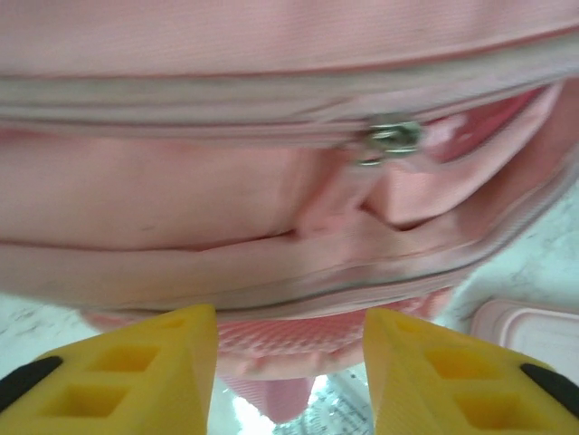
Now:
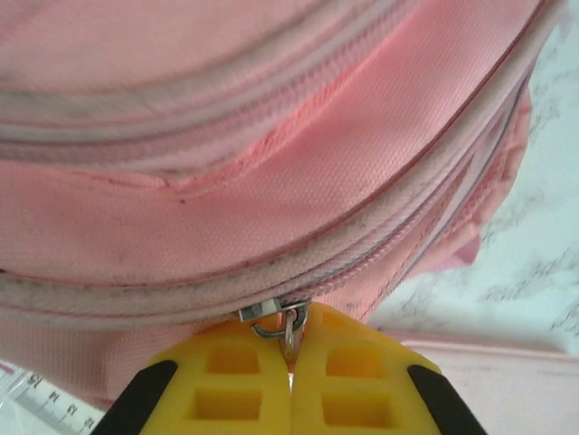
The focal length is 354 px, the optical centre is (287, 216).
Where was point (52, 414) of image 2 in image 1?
hidden
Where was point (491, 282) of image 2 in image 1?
out of view
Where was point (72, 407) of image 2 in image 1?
hidden
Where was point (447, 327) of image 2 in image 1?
[553, 299]
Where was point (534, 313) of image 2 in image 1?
out of view
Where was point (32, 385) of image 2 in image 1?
hidden
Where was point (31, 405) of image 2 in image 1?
hidden
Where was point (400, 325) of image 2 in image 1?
[510, 295]
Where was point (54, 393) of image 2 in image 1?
hidden
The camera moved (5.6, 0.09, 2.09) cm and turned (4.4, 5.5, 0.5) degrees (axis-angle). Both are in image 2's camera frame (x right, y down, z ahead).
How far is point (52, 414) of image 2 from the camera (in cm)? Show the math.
Match in image 1: hidden, so can't triangulate
Depth by eye: about 15.4 cm
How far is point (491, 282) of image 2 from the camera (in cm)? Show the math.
Match in image 1: out of view, so can't triangulate
Depth by eye: about 25.4 cm
